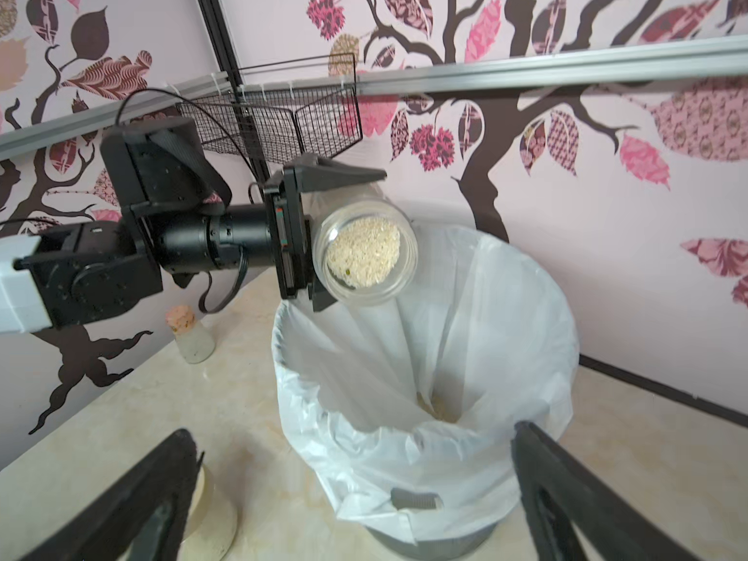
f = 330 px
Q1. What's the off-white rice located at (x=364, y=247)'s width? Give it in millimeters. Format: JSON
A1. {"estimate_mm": 51}

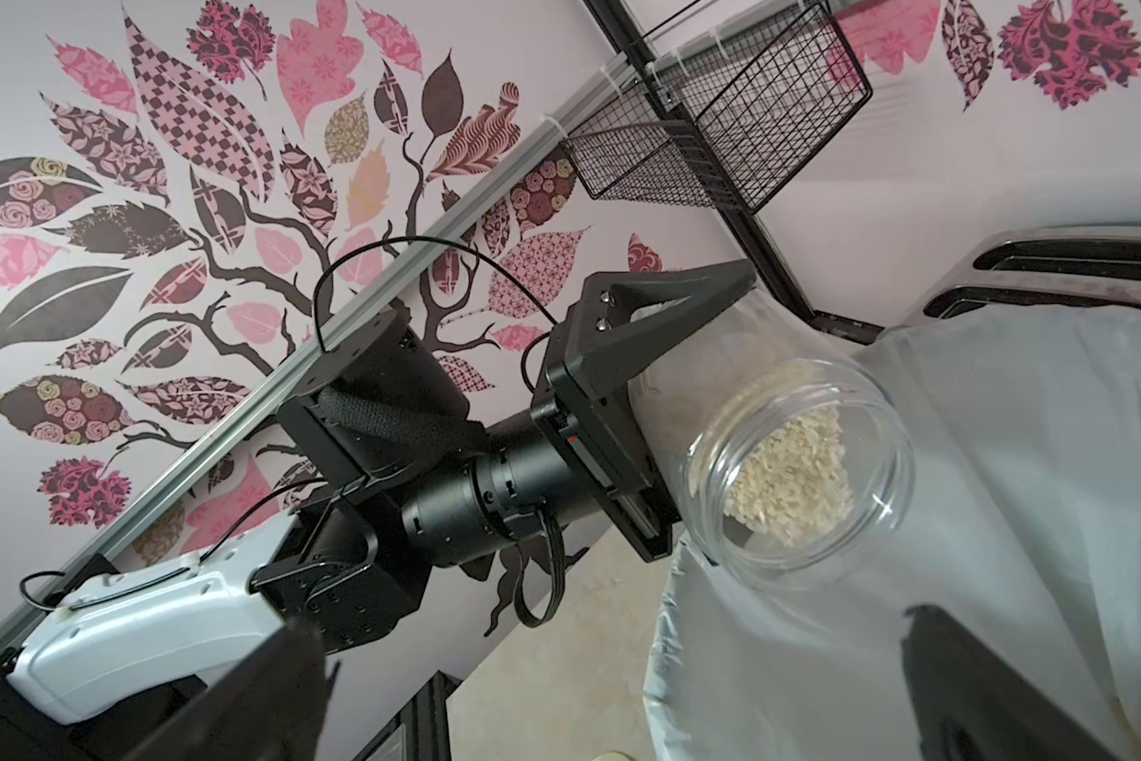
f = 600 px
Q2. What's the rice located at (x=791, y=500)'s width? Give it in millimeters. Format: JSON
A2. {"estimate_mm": 40}

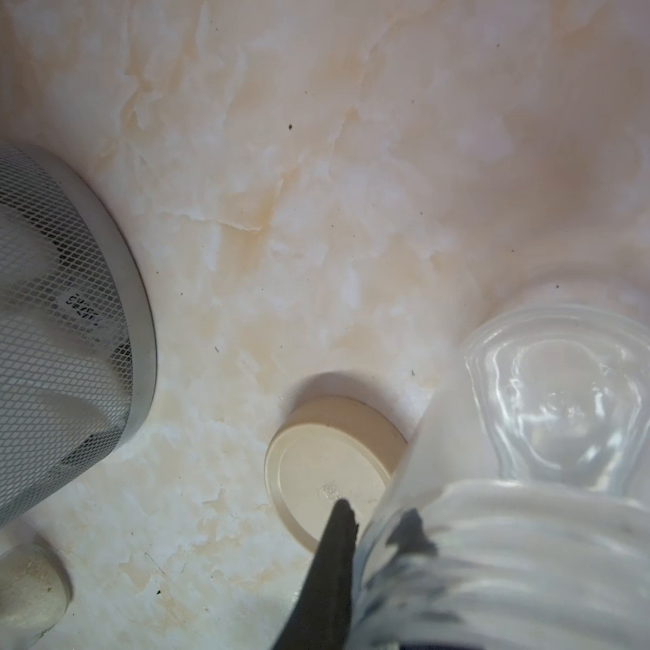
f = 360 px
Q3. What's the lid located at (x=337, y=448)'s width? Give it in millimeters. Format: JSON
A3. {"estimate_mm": 62}

